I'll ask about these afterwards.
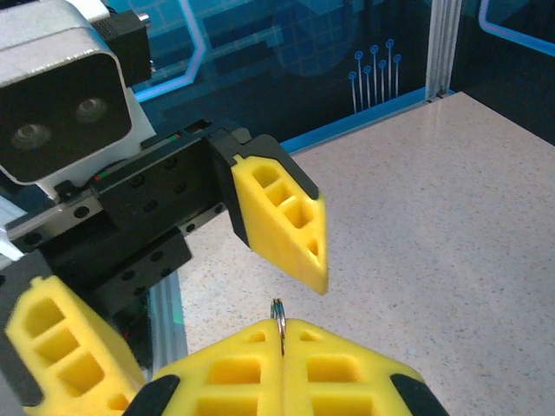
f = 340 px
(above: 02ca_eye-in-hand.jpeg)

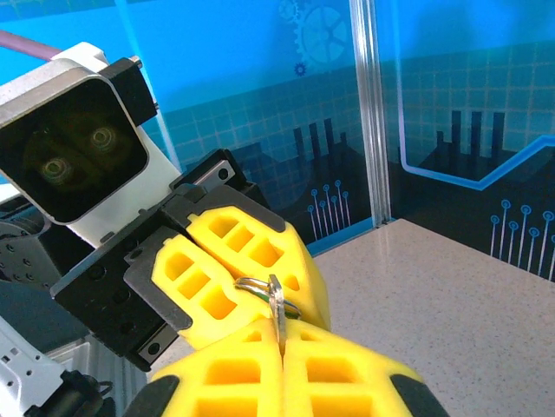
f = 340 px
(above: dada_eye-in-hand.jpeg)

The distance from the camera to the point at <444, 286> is 65.1 cm.
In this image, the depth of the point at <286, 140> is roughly 80.3 cm.
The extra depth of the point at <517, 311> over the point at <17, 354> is 17.9 cm.
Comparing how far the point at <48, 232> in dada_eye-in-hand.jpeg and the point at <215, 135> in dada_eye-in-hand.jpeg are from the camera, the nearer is the point at <48, 232> in dada_eye-in-hand.jpeg.
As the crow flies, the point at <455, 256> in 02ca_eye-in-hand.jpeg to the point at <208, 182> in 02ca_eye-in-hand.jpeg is 44.8 cm.
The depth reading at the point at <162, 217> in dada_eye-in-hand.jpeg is 14.6 cm.
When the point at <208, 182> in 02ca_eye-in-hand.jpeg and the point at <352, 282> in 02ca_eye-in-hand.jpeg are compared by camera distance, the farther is the point at <352, 282> in 02ca_eye-in-hand.jpeg.
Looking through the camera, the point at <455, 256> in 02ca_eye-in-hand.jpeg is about 49.7 cm away.
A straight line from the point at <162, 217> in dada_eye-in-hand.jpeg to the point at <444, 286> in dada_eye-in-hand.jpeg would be 64.2 cm long.
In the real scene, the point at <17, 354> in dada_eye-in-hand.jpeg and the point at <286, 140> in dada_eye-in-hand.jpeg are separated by 62.0 cm, point to point.
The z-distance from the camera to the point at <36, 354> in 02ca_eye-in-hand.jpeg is 10.3 cm.
